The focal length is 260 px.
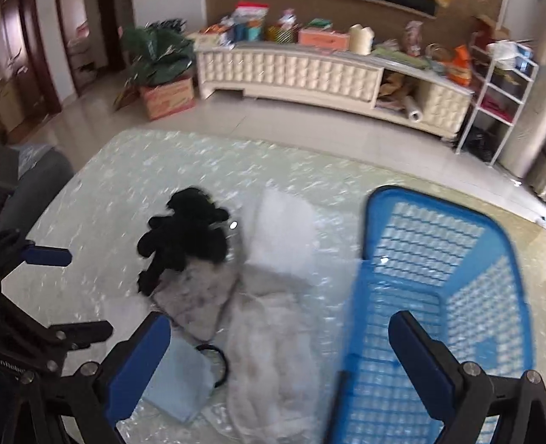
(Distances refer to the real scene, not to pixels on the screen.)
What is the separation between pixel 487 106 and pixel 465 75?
237 millimetres

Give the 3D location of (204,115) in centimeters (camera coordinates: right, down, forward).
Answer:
(-41.6, -65.0, 144.7)

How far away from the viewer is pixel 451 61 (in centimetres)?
103.2

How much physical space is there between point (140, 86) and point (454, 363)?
186.7 cm

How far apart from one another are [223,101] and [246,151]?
4.345ft

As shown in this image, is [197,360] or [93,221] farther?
[93,221]

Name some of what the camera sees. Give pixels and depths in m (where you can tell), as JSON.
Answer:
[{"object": "wire shelf", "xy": [498, 92]}, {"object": "plush toy", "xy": [185, 237], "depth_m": 0.290}, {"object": "cream TV cabinet", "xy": [321, 71], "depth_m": 1.296}, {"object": "empty blue basket", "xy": [445, 322], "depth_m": 0.244}, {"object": "black hair tie", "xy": [215, 360]}, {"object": "quilted cloth", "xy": [266, 365], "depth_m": 0.207}]

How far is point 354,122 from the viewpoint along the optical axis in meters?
1.408

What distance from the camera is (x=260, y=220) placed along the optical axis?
0.949ft

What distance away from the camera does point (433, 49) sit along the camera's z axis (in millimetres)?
1098

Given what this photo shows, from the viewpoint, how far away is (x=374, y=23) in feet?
3.897

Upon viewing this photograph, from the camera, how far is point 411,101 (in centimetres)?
137.2

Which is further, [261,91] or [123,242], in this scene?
[261,91]

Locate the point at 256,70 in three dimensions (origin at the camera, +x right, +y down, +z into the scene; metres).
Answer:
(-0.107, -0.918, 1.387)

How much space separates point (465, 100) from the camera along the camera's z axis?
3.621 feet

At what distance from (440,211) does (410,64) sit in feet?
4.620

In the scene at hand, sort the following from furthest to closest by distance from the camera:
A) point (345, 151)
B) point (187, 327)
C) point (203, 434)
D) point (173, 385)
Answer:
1. point (345, 151)
2. point (187, 327)
3. point (173, 385)
4. point (203, 434)

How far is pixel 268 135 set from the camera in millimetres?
1284
